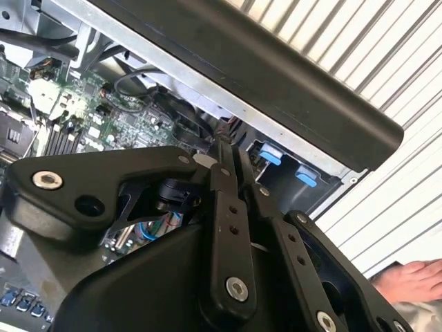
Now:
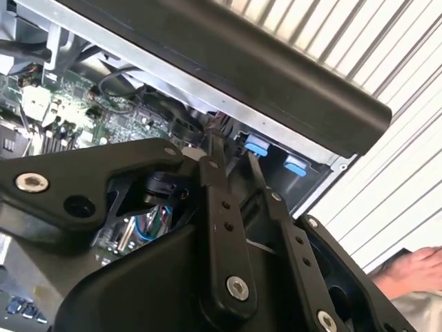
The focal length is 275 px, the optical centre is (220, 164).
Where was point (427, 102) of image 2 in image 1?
[430, 121]
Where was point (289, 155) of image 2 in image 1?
[301, 165]
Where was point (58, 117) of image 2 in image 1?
[66, 112]
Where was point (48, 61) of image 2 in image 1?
[74, 60]
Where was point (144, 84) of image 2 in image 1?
[157, 85]
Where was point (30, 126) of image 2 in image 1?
[38, 118]
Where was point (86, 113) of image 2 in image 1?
[96, 110]
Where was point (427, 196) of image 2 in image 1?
[423, 211]
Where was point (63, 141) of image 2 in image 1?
[70, 136]
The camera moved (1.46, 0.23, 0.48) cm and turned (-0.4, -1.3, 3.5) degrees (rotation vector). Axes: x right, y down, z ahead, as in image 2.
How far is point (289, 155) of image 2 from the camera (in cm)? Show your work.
In image 1: (301, 165)
Lens distortion: small
Without the rotation = (301, 165) rotated by (0.4, 1.3, -3.5) degrees = (308, 158)
Disparity in x = 308 - 289 = 19 px
Pixels from centre = 308 - 220 = 88 px
Depth = (focal length × move right - pixels from centre × move ahead) / disparity = (275 × 1.46 - 88 × 0.48) / 19 = (401.5 - 42.24) / 19 = 359.26 / 19 = 18.9 cm
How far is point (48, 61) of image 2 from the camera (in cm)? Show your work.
In image 1: (74, 60)
Lens distortion: small
Without the rotation = (74, 60) rotated by (0.4, 1.3, -3.5) degrees = (76, 68)
Disparity in x = 76 - 48 = 28 px
Pixels from centre = 76 - 220 = -144 px
Depth = (focal length × move right - pixels from centre × move ahead) / disparity = (275 × 1.46 - (-144) × 0.48) / 28 = (401.5 - (-69.12)) / 28 = 470.62 / 28 = 16.8 cm
